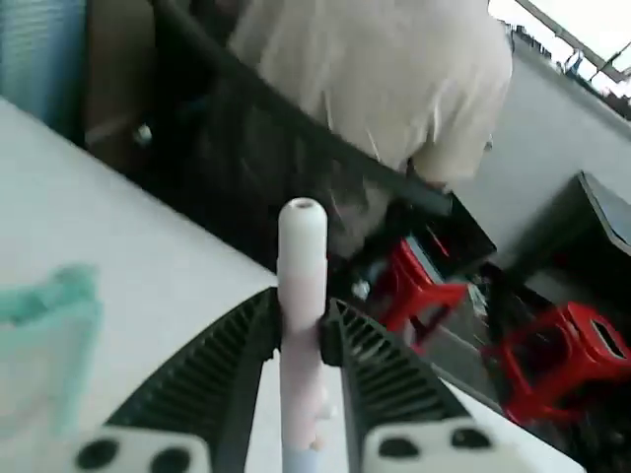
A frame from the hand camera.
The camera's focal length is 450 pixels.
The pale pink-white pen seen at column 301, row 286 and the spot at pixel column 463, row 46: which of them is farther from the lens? The spot at pixel column 463, row 46
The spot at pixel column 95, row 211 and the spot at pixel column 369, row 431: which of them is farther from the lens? The spot at pixel column 95, row 211
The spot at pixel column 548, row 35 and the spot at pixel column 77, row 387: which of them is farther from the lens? The spot at pixel column 548, row 35
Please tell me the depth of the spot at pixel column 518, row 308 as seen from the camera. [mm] 1996mm
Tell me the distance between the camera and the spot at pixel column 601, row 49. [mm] 1845mm
